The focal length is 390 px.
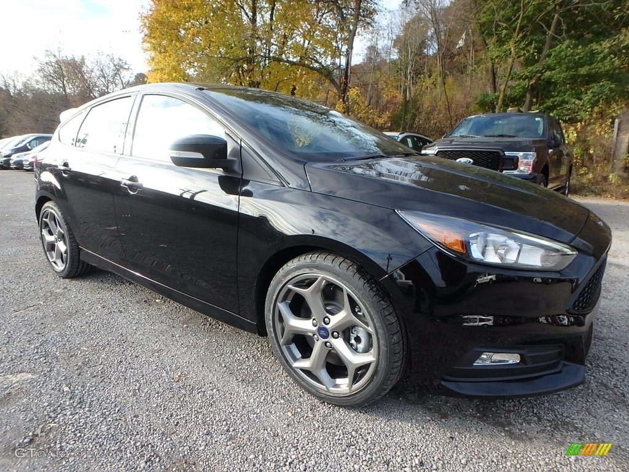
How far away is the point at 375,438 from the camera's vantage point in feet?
5.69

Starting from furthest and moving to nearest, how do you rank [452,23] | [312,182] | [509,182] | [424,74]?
[424,74] > [452,23] > [509,182] > [312,182]

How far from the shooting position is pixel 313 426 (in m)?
1.81

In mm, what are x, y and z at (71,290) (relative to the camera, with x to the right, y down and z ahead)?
(-2094, 469, 3338)

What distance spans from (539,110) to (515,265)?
15.4 meters

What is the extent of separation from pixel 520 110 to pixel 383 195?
13.0 meters

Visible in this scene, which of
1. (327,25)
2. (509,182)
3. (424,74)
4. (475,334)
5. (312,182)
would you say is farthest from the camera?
(424,74)

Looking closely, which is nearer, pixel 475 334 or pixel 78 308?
pixel 475 334

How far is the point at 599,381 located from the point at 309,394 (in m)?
1.59

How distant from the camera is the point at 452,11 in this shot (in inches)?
699

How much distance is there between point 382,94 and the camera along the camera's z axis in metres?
23.5

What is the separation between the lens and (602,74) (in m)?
12.3

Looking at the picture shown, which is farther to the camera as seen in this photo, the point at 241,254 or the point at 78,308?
the point at 78,308

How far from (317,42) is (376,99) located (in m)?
10.8

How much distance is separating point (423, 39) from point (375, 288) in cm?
2463

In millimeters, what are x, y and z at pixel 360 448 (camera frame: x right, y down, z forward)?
(199, 921, 1681)

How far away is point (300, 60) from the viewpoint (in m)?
13.6

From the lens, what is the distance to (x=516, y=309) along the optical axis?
1.58 metres

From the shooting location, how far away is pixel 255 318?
214 cm

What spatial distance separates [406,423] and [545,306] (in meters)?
0.82

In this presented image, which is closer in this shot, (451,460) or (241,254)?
(451,460)

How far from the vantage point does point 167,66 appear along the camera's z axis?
13516mm

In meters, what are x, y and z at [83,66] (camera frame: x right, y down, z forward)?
(-20.14, -14.74, 33.72)
